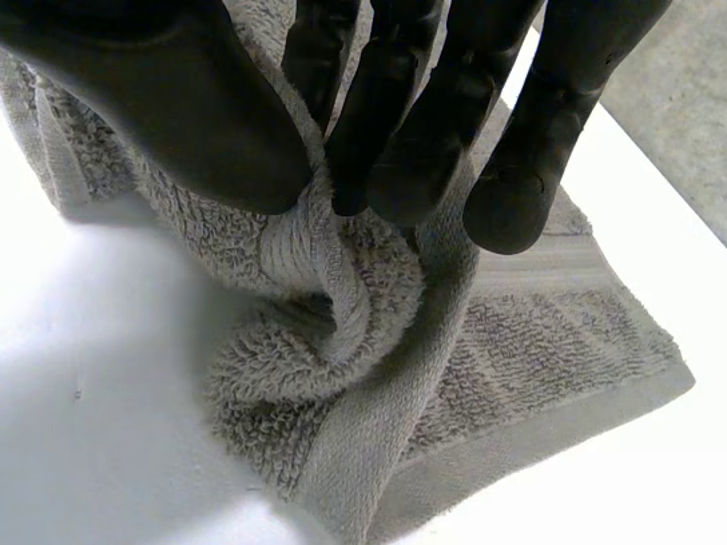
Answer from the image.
> Which lies at a shorter distance from the camera: point (691, 532) or point (692, 397)?
point (691, 532)
> What's farther from the viewpoint: point (532, 528) or point (517, 226)?
point (532, 528)
> distance camera point (636, 385)
(Unit: centimetres)
26cm
> Find the distance between point (630, 480) and the camera. (Unit: centimetres)
23cm
